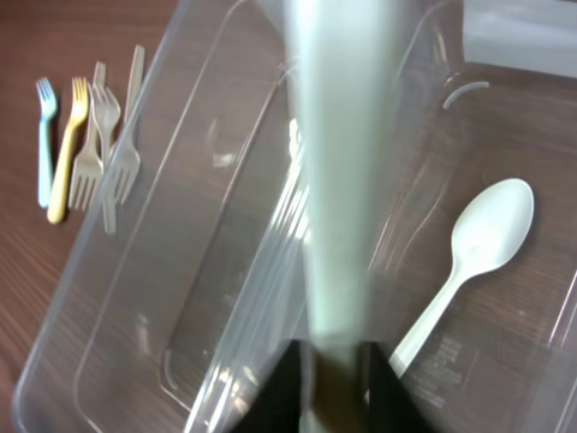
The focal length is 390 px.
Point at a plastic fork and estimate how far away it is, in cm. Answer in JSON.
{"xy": [47, 100], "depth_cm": 44.5}
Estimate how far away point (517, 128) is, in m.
0.239
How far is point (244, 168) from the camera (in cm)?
31.7
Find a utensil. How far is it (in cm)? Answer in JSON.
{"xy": [79, 108], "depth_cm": 41.9}
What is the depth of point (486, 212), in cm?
23.2
